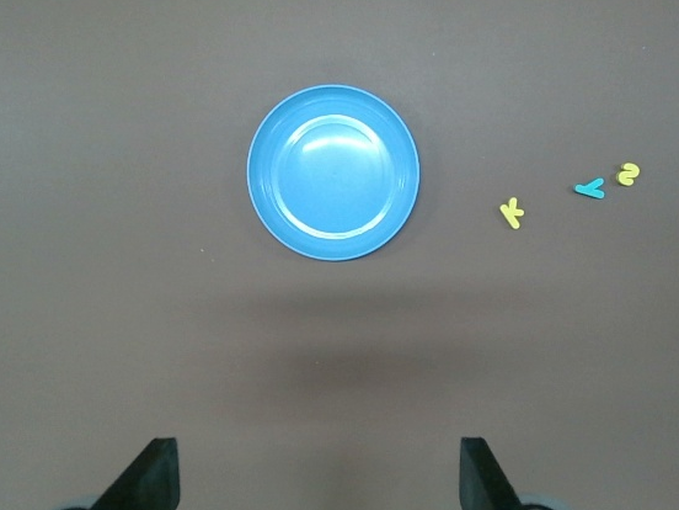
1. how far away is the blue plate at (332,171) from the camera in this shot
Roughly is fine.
56 cm
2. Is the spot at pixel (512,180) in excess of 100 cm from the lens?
no
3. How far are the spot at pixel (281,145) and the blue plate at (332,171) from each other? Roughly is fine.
7 cm
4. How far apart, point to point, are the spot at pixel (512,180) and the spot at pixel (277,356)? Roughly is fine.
36 cm
